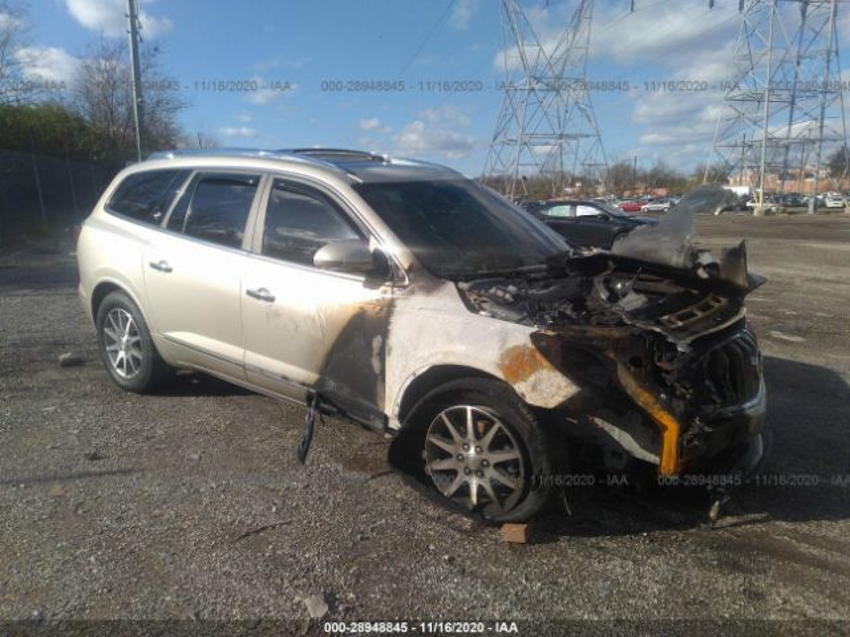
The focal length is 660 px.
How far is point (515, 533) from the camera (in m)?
3.197
